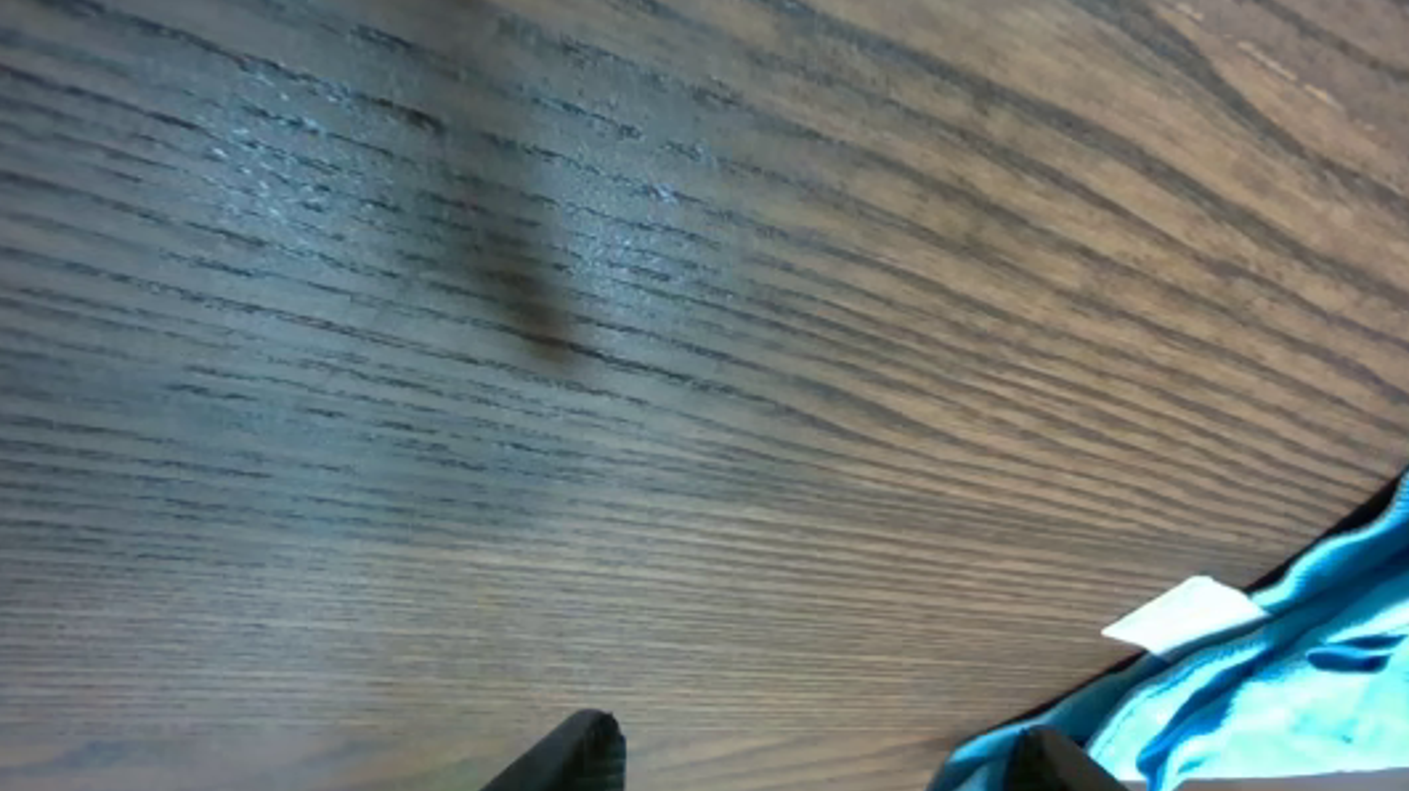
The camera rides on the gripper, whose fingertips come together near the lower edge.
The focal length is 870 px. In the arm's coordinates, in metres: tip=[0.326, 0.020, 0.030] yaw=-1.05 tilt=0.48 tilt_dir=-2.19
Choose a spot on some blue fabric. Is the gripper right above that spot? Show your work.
Blue fabric: pixel (1391, 617)
Spot straight below the gripper: (752, 472)
Offset right in the picture ~ 0.131 m
Offset up in the picture ~ -0.067 m
Picture right, in the arm's axes = (cos(yaw), sin(yaw)) = (cos(-1.05), sin(-1.05)) = (0.498, -0.867)
Picture up, in the arm's axes = (-sin(yaw), cos(yaw)) = (0.867, 0.498)
Move = offset right * picture right + offset up * picture up = 0.131 * (0.498, -0.867) + (-0.067) * (0.867, 0.498) = (0.007, -0.147) m
New position = tip + move = (0.326, 0.020) + (0.007, -0.147) = (0.333, -0.127) m
Length of the move = sqrt(0.007**2 + (-0.147)**2) = 0.147 m
Lined up (within 0.02 m)? 0.147 >= 0.02, so no
